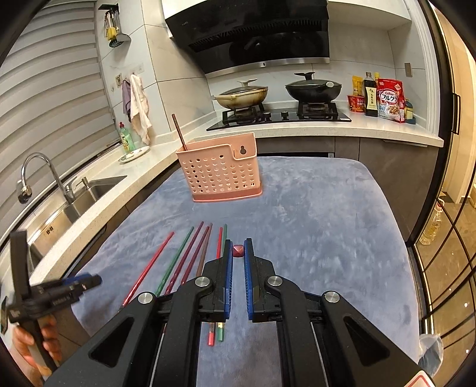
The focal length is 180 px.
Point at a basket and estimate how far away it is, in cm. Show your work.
Pixel: (220, 170)
Endpoints: (184, 174), (257, 163)
Span in the image = sqrt((257 - 184)^2 + (174 - 163)^2) = 74 px
Physical span: about 18.0 cm
Depth = focal length * physical span / span in the image = 180 * 18.0 / 74 = 43.8 cm
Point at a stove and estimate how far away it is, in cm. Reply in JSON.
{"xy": [256, 114], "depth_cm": 99.0}
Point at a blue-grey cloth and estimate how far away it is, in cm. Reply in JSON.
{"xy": [321, 219], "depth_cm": 34.5}
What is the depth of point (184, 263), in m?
0.321
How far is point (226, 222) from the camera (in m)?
0.397
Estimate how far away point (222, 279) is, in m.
0.076
